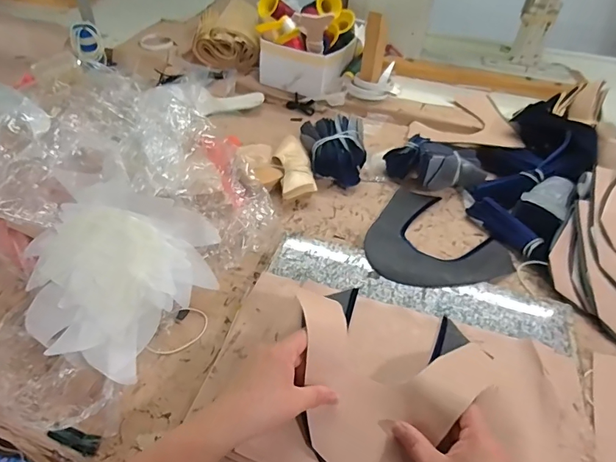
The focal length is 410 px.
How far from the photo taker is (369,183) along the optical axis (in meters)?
0.724

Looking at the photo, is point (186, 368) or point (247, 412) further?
point (186, 368)

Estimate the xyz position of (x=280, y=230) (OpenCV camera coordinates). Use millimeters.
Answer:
(-42, 0, 632)

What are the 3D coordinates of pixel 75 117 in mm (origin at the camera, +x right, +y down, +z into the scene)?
(-344, -169, 607)

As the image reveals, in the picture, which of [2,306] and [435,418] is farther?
[2,306]

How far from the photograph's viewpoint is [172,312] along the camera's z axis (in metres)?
0.503

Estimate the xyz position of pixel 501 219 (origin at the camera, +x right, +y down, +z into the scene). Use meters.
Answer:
(0.301, -0.018, 0.636)

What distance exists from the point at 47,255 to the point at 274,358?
1.062ft

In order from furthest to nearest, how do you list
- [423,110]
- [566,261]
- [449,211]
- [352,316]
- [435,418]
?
1. [423,110]
2. [449,211]
3. [566,261]
4. [352,316]
5. [435,418]

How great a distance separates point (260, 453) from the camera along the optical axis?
410 millimetres

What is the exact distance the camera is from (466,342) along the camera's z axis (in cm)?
48.4

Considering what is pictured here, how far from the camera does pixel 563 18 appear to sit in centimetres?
194.1

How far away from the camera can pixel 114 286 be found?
1.594ft

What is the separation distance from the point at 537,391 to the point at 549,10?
34.56 inches

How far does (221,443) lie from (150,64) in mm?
880

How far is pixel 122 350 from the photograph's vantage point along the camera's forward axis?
0.455 m

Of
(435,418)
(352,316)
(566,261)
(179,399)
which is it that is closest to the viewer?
(435,418)

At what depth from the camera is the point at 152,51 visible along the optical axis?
96.7 centimetres

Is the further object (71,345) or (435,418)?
(71,345)

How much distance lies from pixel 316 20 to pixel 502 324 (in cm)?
64.0

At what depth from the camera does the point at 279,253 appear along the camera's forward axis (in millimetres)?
580

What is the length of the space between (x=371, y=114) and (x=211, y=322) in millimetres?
562

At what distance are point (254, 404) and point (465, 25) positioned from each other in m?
2.219
